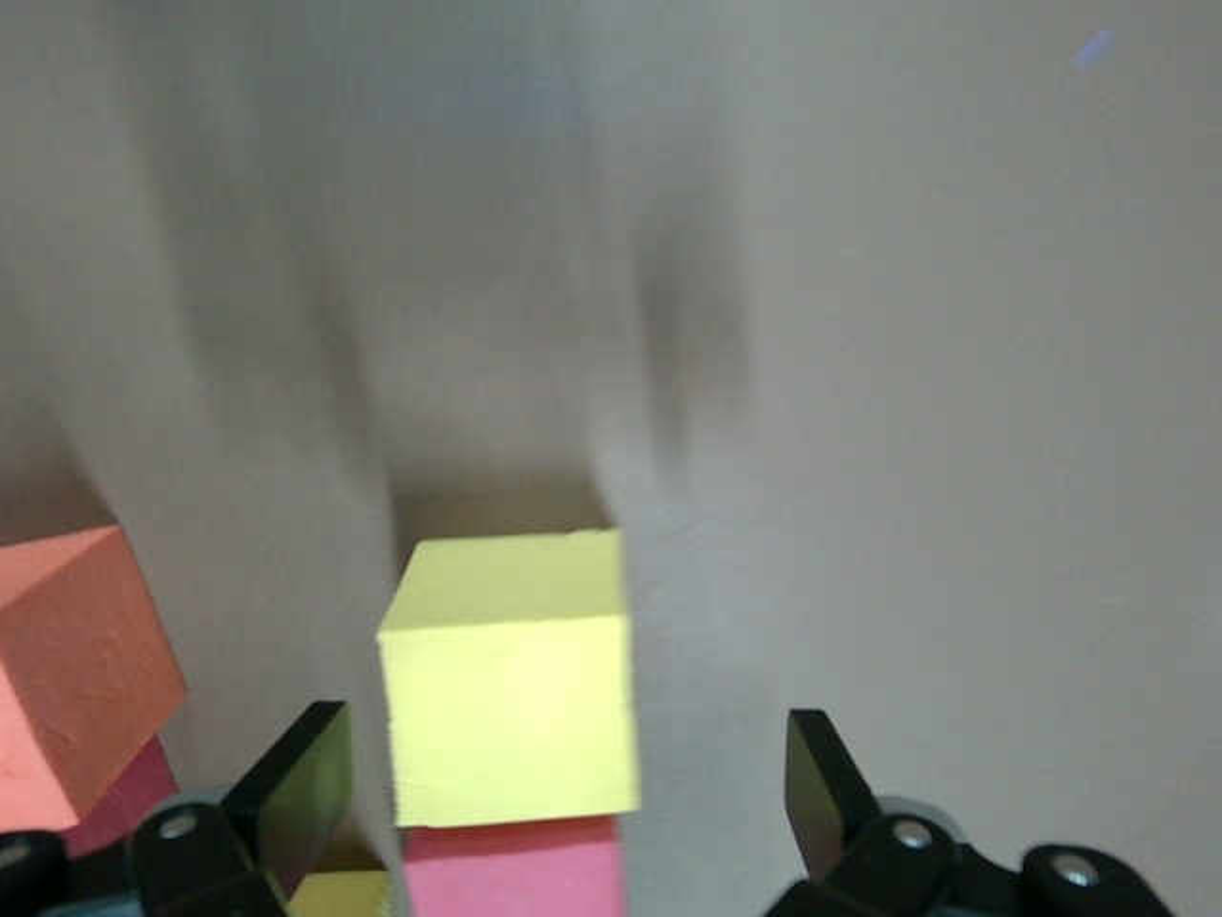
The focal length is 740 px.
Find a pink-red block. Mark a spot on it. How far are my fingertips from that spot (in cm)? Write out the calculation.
Where the fingertips would meet: at (570, 746), depth ≈ 16.4 cm
Pink-red block: at (90, 679), depth ≈ 20.5 cm
Ahead = object depth − fingertip depth = 20.5 − 16.4 = 4.1 cm
Right of the fingertips ≈ -13.7 cm
Down from the fingertips ≈ -0.3 cm
Distance = √(ahead² + right² + down²) = √(4.1² + (-13.7)² + (-0.3)²) = 14.3 cm
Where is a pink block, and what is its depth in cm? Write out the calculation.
Position in the image: (537, 868)
Edge pixels: (405, 866), (621, 866)
Apparent size = 621 − 405 = 216 px
True size ≈ 5.8 cm
Depth = focal length × true size ÷ apparent size = 740 × 5.8 ÷ 216 = 19.9 cm
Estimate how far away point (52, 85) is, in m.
0.194
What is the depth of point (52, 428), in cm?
21.9
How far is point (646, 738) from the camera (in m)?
0.260
